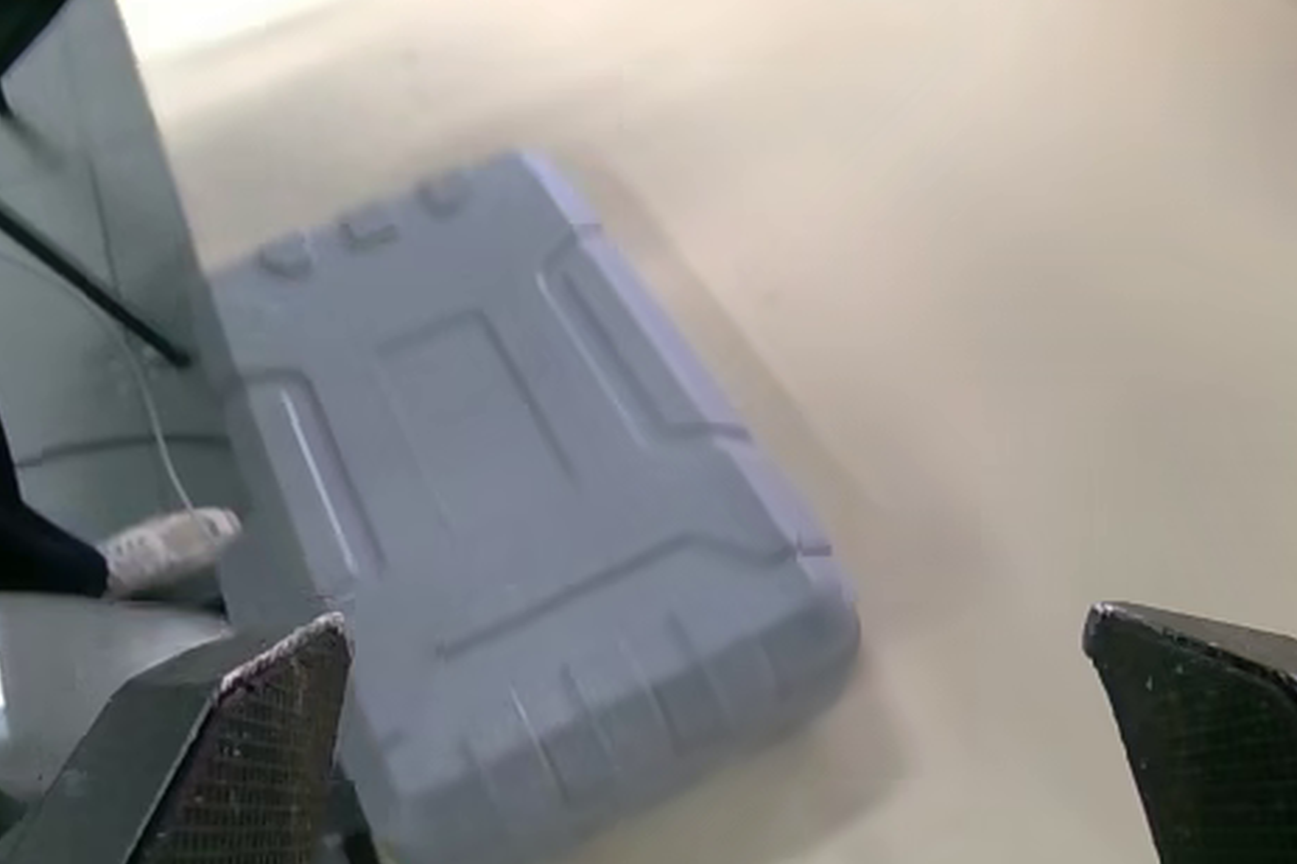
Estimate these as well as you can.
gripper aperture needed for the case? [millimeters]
109mm
